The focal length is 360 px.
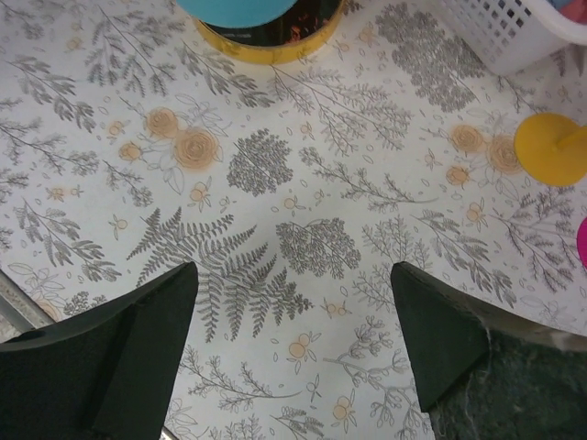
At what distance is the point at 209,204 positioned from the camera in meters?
0.31

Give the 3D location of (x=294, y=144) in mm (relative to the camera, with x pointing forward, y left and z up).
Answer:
(326, 2, 72)

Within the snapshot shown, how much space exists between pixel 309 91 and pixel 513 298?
0.850ft

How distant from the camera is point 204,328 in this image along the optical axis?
0.29 metres

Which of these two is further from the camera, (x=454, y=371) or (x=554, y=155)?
(x=554, y=155)

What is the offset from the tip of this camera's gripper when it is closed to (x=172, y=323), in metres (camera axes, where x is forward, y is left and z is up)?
(-0.030, 0.041, -0.015)

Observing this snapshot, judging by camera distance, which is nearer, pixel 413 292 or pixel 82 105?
pixel 413 292

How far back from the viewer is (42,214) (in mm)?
301

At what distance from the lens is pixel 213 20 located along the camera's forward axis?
185 millimetres

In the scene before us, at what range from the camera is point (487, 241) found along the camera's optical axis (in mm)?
315

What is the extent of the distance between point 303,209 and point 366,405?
0.547ft

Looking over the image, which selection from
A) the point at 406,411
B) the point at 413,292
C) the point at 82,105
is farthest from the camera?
the point at 82,105

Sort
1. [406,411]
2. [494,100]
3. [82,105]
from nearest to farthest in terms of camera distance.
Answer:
1. [406,411]
2. [82,105]
3. [494,100]

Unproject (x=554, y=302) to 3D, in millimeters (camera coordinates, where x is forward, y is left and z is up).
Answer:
(306, -222, -67)

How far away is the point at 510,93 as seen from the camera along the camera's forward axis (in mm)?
348

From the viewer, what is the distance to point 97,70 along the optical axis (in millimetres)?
332

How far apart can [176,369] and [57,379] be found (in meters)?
0.06

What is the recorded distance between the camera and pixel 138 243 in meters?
0.30

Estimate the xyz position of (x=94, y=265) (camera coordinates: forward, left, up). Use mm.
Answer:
(295, 168, -34)

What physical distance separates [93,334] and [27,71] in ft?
1.20

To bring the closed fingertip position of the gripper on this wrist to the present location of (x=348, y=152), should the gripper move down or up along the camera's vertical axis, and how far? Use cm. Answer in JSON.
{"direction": "up", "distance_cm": 8.4}

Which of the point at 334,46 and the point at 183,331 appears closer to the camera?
the point at 183,331

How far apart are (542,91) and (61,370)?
1.424 feet

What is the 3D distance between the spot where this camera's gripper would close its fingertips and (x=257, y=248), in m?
0.16

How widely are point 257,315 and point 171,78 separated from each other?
0.23 metres

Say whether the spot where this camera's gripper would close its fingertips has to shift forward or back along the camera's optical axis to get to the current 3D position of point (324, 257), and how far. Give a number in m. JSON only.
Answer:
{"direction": "forward", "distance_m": 0.156}

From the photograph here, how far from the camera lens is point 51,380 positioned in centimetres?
6.2
